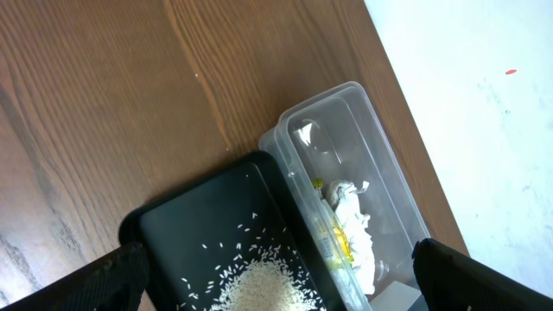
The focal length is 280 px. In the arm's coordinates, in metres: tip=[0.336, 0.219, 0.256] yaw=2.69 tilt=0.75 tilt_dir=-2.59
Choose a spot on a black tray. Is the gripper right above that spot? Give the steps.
Black tray: pixel (194, 218)
Going straight down, the gripper lands at: (174, 215)
Error right in the image ≈ 0.023 m
Error up in the image ≈ -0.004 m
Image right, in the arm's axes = (cos(yaw), sin(yaw)) = (cos(2.69), sin(2.69)) = (-0.900, 0.436)
Image up, in the arm's axes = (-sin(yaw), cos(yaw)) = (-0.436, -0.900)
Move = error right × image right + error up × image up = 0.023 × (-0.900, 0.436) + (-0.004) × (-0.436, -0.900) = (-0.019, 0.014) m
Goal = tip + move = (0.336, 0.219) + (-0.019, 0.014) = (0.317, 0.233) m
Length of the move = √((-0.019)² + 0.014²) = 0.024 m
Lined up (within 0.02 m)? 0.024 ≥ 0.02, so no
